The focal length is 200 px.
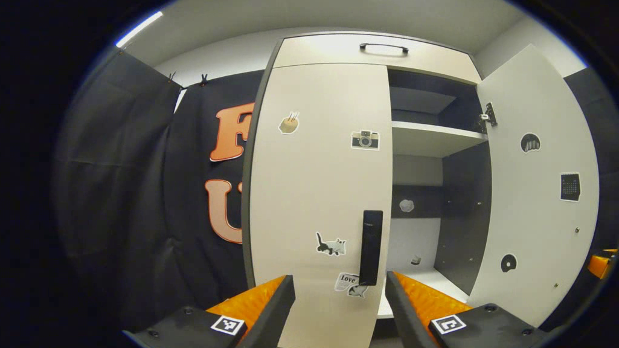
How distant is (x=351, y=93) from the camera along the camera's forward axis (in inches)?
13.81

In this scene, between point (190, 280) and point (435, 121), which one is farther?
point (190, 280)

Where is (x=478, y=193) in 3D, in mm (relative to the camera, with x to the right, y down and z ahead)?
(415, 45, 341)

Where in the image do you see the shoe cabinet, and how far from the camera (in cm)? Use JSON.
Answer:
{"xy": [339, 49], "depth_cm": 37.9}

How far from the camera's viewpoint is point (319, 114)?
357mm

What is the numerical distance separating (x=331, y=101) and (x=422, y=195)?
1.556ft

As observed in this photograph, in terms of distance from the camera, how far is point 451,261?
414mm

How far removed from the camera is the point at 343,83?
0.358 meters

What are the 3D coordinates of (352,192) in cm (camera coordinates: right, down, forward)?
(7.3, 3.6, 32.3)

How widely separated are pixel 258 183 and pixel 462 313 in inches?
14.32

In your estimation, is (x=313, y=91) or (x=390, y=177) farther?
(x=313, y=91)

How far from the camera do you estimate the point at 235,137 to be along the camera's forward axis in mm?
883

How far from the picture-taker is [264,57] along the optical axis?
1527mm

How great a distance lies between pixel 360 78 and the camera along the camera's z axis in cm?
35.3

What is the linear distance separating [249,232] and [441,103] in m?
0.678

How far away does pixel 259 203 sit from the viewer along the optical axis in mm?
356

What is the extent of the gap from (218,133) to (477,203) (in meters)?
1.102

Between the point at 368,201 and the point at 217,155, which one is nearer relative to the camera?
the point at 368,201
